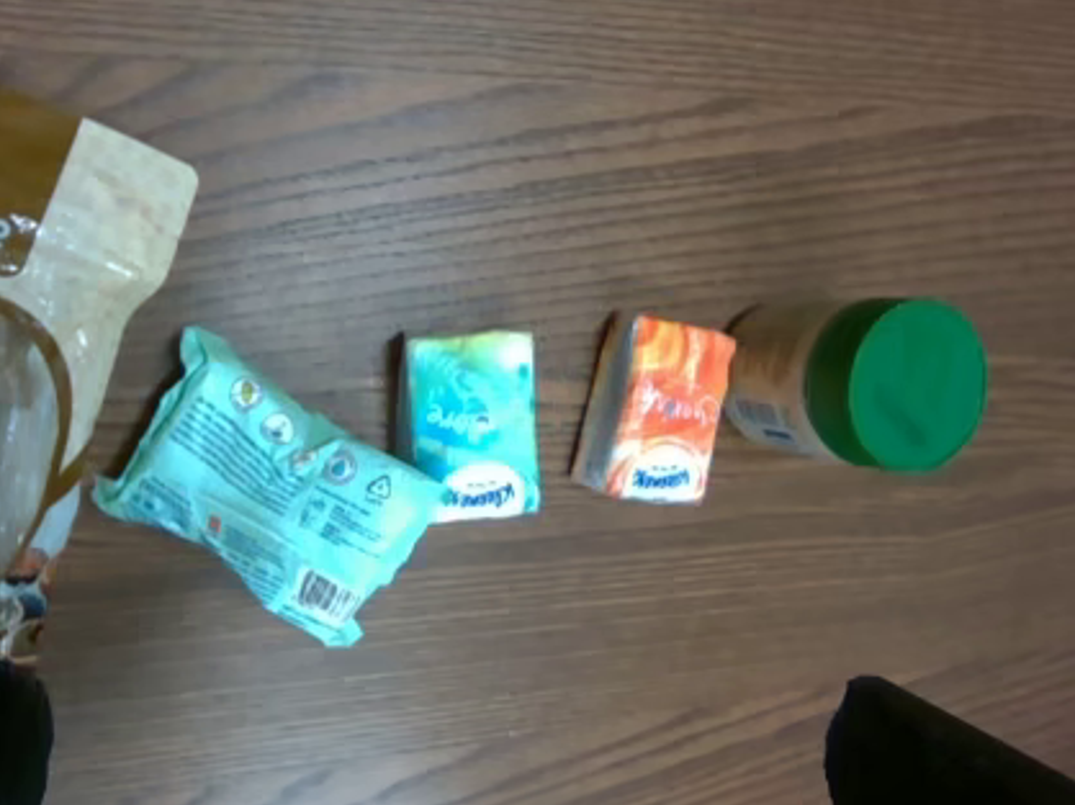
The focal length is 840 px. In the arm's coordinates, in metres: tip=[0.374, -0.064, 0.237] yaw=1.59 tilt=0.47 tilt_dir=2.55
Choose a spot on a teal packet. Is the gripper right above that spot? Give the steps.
Teal packet: pixel (253, 477)
Going straight down, the gripper lands at: (258, 462)
Gap right in the picture ≈ -0.001 m
Gap up in the picture ≈ -0.005 m
Picture right, in the arm's axes = (cos(yaw), sin(yaw)) = (cos(1.59), sin(1.59)) = (-0.019, 1.000)
Picture up, in the arm's axes = (-sin(yaw), cos(yaw)) = (-1.000, -0.019)
Move = gap right · picture right + gap up · picture up = -0.001 · (-0.019, 1.000) + (-0.005) · (-1.000, -0.019) = (0.005, -0.001) m
Target = tip + move = (0.374, -0.064) + (0.005, -0.001) = (0.379, -0.065) m
Distance to move = √(0.005² + (-0.001)²) = 0.005 m
Lined up (within 0.02 m)? 0.005 < 0.02, so yes
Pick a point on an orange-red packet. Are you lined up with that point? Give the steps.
Orange-red packet: pixel (664, 361)
Going straight down, the gripper lands at: (258, 462)
Gap right in the picture ≈ 0.164 m
Gap up in the picture ≈ 0.039 m
Picture right, in the arm's axes = (cos(yaw), sin(yaw)) = (cos(1.59), sin(1.59)) = (-0.019, 1.000)
Picture up, in the arm's axes = (-sin(yaw), cos(yaw)) = (-1.000, -0.019)
Move = gap right · picture right + gap up · picture up = 0.164 · (-0.019, 1.000) + 0.039 · (-1.000, -0.019) = (-0.042, 0.163) m
Target = tip + move = (0.374, -0.064) + (-0.042, 0.163) = (0.332, 0.099) m
Distance to move = √((-0.042)² + 0.163²) = 0.168 m
Lined up (within 0.02 m)? 0.168 ≥ 0.02, so no
